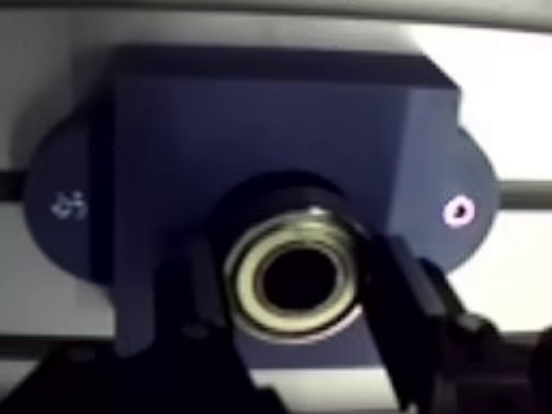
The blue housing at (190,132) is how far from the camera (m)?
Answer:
It's roughly 0.172 m from the lens.
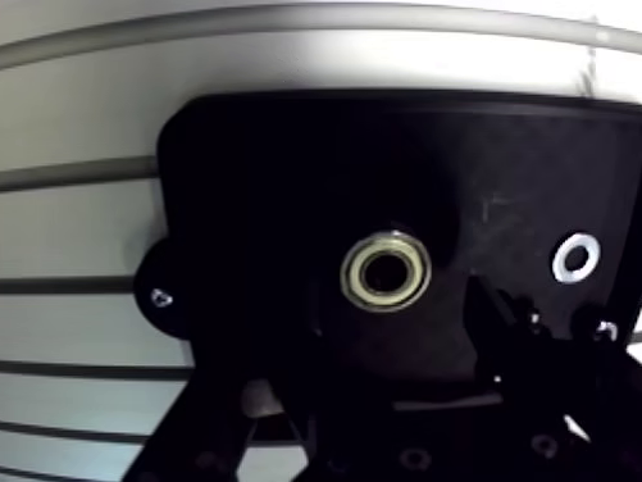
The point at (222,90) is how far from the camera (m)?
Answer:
It's roughly 0.160 m from the lens.
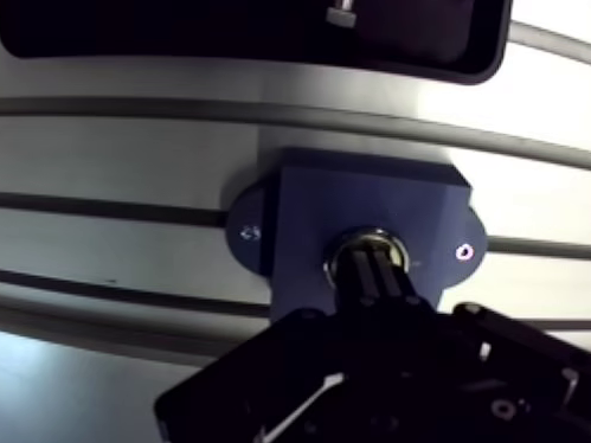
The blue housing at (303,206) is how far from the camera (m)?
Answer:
It's roughly 0.173 m from the lens.
